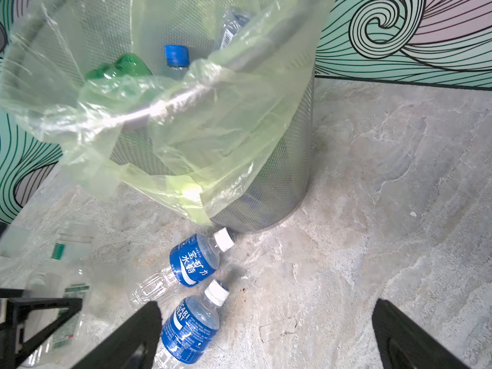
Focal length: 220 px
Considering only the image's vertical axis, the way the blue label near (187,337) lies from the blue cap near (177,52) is down.
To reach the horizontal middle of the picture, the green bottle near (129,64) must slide right.
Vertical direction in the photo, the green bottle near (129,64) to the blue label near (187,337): down.
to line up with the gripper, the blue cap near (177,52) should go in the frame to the right.
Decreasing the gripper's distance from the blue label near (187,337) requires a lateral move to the left.
